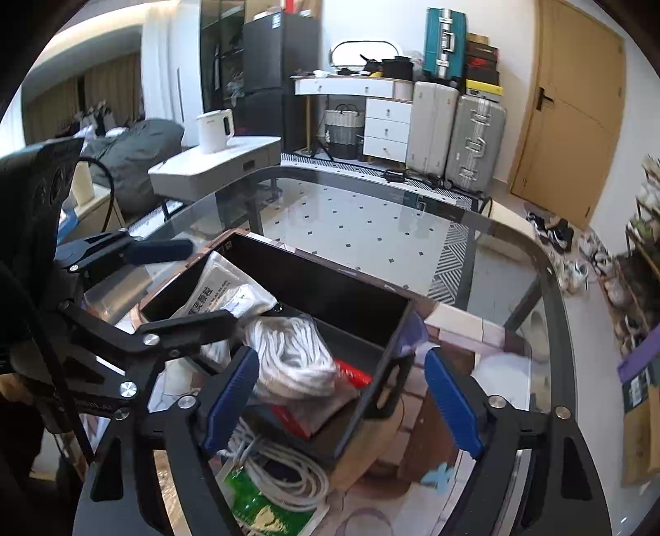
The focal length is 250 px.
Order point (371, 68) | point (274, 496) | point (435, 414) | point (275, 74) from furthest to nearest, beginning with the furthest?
point (275, 74), point (371, 68), point (435, 414), point (274, 496)

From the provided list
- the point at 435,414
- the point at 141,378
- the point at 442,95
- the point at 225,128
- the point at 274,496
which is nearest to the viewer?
the point at 141,378

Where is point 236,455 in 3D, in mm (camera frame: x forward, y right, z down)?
(126, -68, 110)

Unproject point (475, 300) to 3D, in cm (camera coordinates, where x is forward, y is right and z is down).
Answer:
(28.3, 16.5, 1.8)

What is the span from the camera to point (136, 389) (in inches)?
2.61

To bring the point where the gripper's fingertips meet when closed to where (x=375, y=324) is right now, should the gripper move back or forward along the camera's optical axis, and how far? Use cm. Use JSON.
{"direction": "forward", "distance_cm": 7.2}

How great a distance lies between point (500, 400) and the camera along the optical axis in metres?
0.07

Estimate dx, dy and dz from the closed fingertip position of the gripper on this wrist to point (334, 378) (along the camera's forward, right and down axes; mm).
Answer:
(7, -6, 15)

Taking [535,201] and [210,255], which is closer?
[210,255]

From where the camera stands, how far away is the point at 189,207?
1.406ft

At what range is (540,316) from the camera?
0.860ft

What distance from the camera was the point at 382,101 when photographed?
4.705 feet

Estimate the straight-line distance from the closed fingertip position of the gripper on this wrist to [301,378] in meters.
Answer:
0.03

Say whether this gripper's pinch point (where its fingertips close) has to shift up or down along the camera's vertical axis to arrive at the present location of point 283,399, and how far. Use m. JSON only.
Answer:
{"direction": "down", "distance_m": 0.028}

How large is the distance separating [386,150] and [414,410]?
74.79 inches

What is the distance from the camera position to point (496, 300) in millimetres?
281

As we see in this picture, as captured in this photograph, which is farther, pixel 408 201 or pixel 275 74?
pixel 275 74

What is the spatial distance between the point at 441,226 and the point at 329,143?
1912 millimetres

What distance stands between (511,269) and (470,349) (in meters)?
0.20

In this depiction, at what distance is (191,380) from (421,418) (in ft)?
0.66

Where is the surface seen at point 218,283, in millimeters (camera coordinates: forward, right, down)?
(183, -97, -1)

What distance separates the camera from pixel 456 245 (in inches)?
14.78

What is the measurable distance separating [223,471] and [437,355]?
166 millimetres

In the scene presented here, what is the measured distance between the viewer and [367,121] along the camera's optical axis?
5.221ft

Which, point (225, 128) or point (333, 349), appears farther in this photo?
point (225, 128)

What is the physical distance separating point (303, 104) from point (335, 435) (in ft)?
7.99

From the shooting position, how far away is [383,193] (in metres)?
0.48
